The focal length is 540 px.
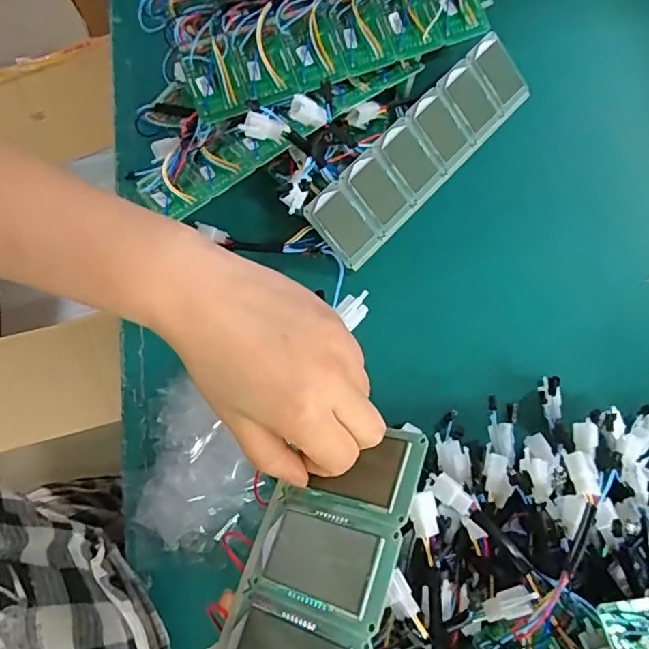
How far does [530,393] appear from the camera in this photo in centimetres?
52.2

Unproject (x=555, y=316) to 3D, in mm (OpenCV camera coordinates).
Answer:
(231, -8, 536)

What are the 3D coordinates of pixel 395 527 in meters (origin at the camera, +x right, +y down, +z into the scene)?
(0.035, 0.099, 0.261)

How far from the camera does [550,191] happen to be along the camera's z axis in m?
0.57

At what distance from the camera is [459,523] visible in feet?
1.41

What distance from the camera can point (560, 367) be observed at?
53.0 centimetres

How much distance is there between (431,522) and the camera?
0.39m

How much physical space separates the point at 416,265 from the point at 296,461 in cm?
30.9

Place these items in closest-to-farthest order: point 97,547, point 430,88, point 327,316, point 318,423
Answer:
point 318,423, point 327,316, point 97,547, point 430,88

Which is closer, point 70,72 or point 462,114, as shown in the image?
point 462,114

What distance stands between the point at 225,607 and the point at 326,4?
519 mm

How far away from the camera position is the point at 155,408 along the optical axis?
1.644 ft

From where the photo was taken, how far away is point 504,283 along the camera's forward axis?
537 millimetres

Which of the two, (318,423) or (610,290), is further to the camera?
(610,290)

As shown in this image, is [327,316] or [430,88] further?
[430,88]

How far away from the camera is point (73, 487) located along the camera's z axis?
59.4 cm

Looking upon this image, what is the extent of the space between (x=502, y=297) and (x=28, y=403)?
0.87 meters

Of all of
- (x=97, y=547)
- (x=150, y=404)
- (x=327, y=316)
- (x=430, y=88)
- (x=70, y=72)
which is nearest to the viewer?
(x=327, y=316)

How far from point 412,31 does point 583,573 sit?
50.5 cm

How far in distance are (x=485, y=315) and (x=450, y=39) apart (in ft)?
0.90

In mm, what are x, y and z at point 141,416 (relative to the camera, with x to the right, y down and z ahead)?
(-172, 87, 504)

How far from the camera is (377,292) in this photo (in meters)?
0.53

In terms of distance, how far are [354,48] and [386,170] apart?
119 mm
